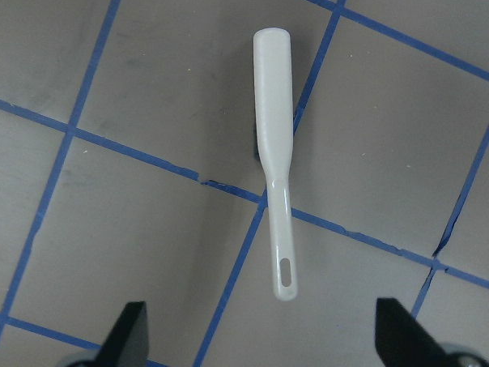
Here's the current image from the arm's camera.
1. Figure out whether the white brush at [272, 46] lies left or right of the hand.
Right
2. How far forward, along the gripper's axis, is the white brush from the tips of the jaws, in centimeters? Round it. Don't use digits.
Twenty-four centimetres
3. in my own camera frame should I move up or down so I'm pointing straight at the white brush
Up
